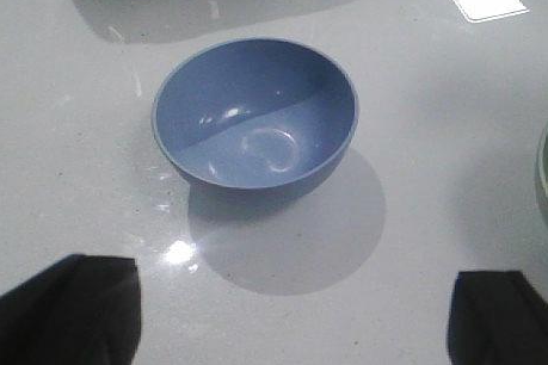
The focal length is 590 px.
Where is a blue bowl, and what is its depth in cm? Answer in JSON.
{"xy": [257, 112], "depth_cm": 44.4}
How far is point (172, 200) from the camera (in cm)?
40.8
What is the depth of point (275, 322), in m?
0.352
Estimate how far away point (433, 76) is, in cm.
47.4
